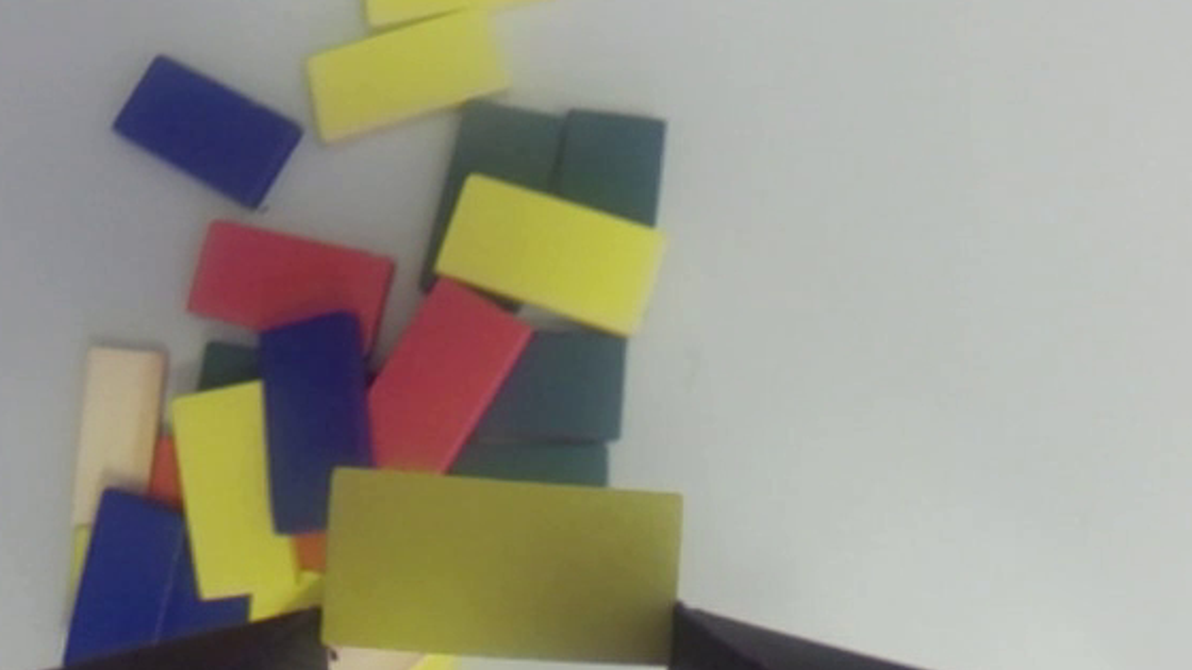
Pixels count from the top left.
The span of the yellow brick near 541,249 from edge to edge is 2 centimeters.
